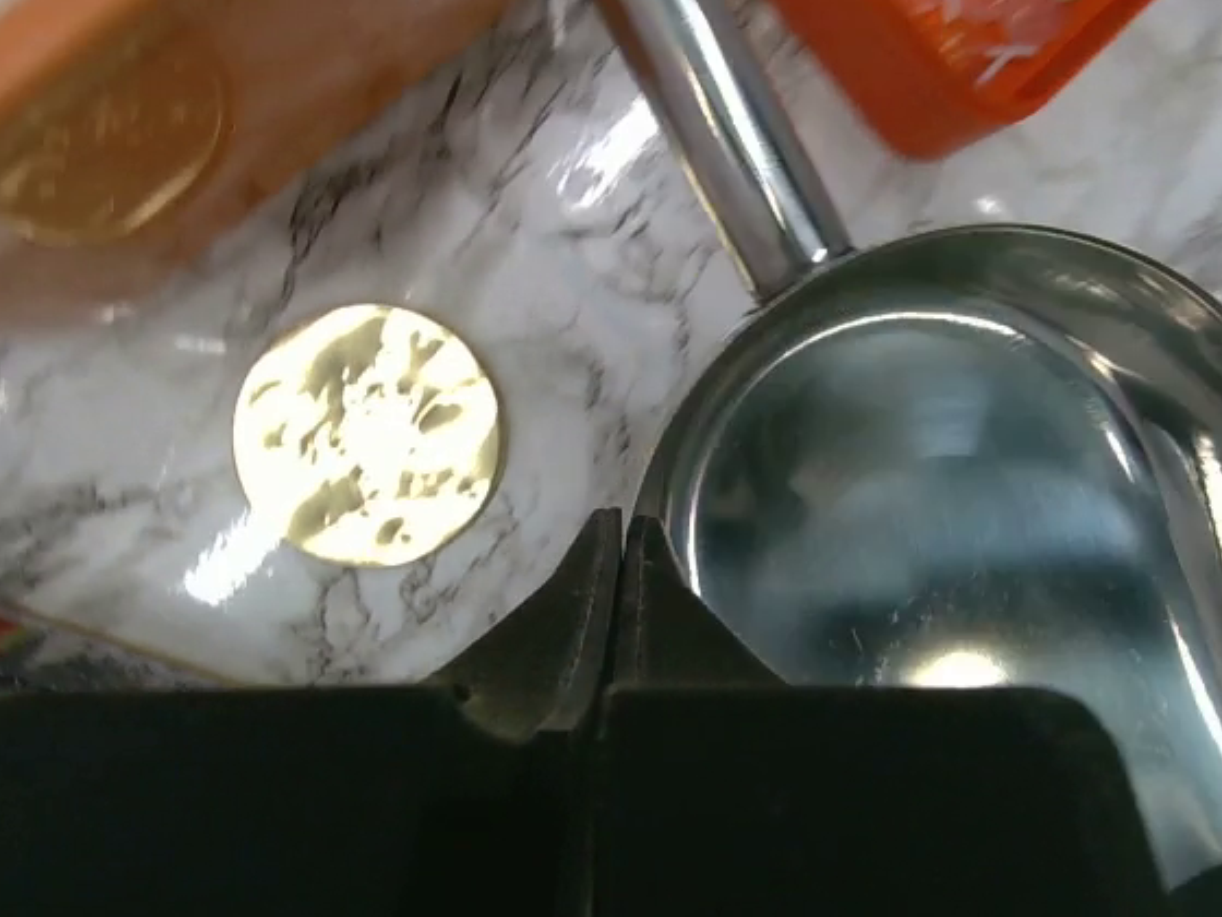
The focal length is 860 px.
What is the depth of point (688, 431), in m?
0.156
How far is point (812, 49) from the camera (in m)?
0.288
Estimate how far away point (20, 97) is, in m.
0.111
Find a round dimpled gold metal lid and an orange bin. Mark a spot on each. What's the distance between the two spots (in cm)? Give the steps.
Round dimpled gold metal lid: at (365, 424), depth ≈ 26.8 cm
Orange bin: at (937, 75), depth ≈ 24.6 cm
Gap in the image plane ≈ 20.1 cm
Depth gap = 26.8 - 24.6 = 2.2 cm
Straight-line distance = √(gap in the image plane² + depth gap²) = √(20.1² + 2.2²) = 20.2 cm
